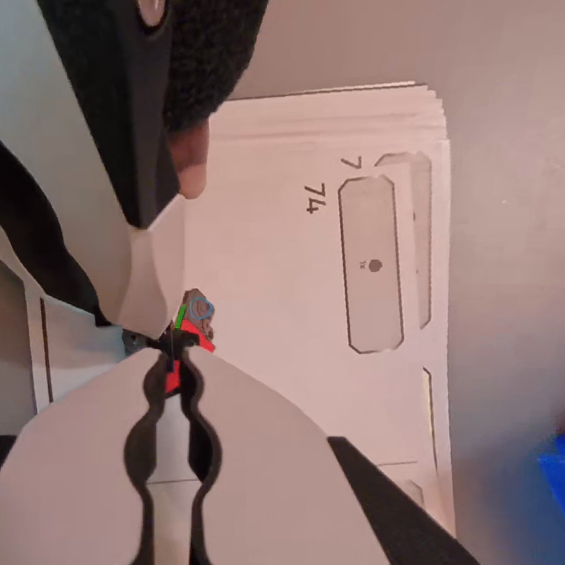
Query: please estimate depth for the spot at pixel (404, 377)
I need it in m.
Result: 0.173 m
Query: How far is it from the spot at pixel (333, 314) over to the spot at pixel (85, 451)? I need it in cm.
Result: 10.5 cm
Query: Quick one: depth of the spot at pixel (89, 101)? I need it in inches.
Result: 3.2 in
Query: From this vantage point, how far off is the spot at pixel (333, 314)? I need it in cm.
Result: 17.3 cm
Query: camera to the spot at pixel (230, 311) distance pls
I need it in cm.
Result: 16.9 cm
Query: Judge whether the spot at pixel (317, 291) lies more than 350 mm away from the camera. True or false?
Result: False
